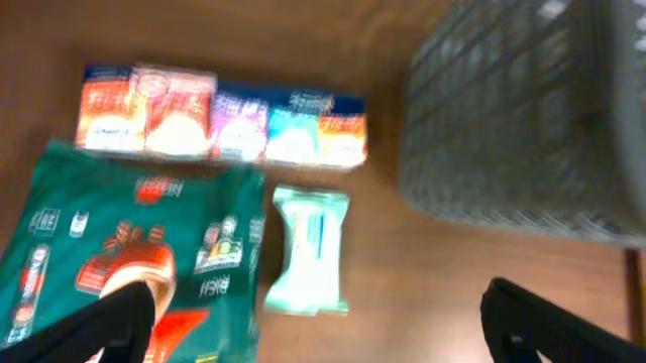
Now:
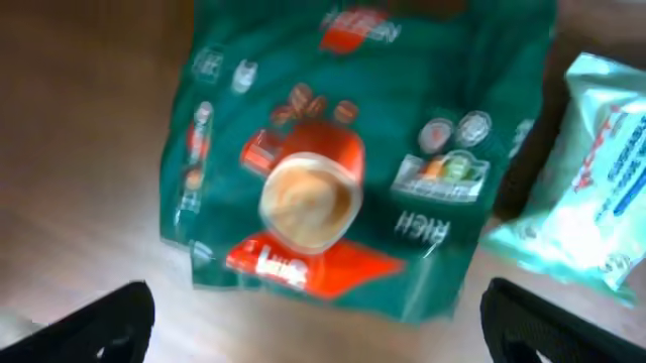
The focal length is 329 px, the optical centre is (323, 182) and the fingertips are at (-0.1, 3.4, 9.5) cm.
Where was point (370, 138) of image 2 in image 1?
[175, 245]
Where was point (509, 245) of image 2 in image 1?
[276, 299]
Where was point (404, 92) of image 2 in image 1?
[190, 216]
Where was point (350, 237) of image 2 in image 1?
[171, 308]
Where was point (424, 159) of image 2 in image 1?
[208, 251]
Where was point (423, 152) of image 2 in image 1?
[207, 247]
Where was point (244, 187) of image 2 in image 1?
[79, 303]
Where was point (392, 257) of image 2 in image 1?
[200, 308]
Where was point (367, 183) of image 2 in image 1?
[178, 272]
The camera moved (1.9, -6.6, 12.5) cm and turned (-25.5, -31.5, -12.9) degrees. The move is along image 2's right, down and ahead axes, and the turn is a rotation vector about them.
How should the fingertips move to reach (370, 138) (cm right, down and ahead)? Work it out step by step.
Same point in image 1: (175, 245)
Lens distortion: small
With the camera's turn undone = (175, 245) rotated by (25.5, 31.5, 12.9) degrees = (372, 81)
Disparity in y = 81 - 138 = -57 px
Pixels from centre = 81 - 182 = -101 px
Depth = (focal length * move down - pixels from centre * move ahead) / disparity = (329 * (-6.6) - (-101) * 12.5) / (-57) = (-2171.4 - (-1262.5)) / (-57) = -908.9 / (-57) = 15.9 cm
Right of the camera = (x - centre x) * depth / focal length = (370 - 323) * 15.9 / 329 = 2.3 cm
Down from the camera = (y - centre y) * depth / focal length = (138 - 182) * 15.9 / 329 = -2.1 cm
From the fingertips = (right, down, depth) - fingertips = (2.3, -2.1, 15.9) - (-0.1, 3.4, 9.5) = (2.4, -5.5, 6.4) cm
Would closing now pinch that exact spot? no
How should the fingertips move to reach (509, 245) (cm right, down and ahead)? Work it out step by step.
Same point in image 1: (276, 299)
Lens distortion: small
With the camera's turn undone = (276, 299) rotated by (25.5, 31.5, 12.9) degrees = (455, 156)
Disparity in y = 156 - 245 = -89 px
Pixels from centre = 156 - 182 = -26 px
Depth = (focal length * move down - pixels from centre * move ahead) / disparity = (329 * (-6.6) - (-26) * 12.5) / (-89) = (-2171.4 - (-325)) / (-89) = -1846.4 / (-89) = 20.7 cm
Right of the camera = (x - centre x) * depth / focal length = (509 - 323) * 20.7 / 329 = 11.7 cm
Down from the camera = (y - centre y) * depth / focal length = (245 - 182) * 20.7 / 329 = 4.0 cm
From the fingertips = (right, down, depth) - fingertips = (11.7, 4.0, 20.7) - (-0.1, 3.4, 9.5) = (11.8, 0.6, 11.2) cm
Would closing now pinch that exact spot? no
